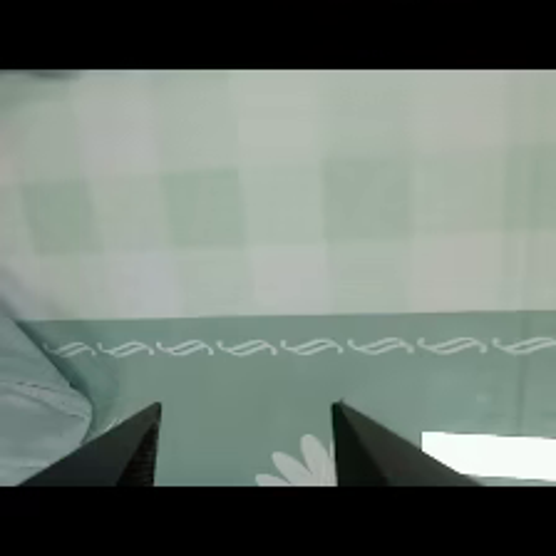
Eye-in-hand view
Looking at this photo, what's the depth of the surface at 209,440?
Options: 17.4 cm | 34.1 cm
34.1 cm
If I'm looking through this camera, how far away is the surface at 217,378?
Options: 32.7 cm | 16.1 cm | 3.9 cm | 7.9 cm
32.7 cm
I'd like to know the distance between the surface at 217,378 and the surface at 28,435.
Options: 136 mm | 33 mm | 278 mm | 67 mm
136 mm
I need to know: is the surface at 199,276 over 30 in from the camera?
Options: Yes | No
No
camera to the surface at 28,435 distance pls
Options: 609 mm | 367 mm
367 mm
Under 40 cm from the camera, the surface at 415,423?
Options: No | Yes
Yes
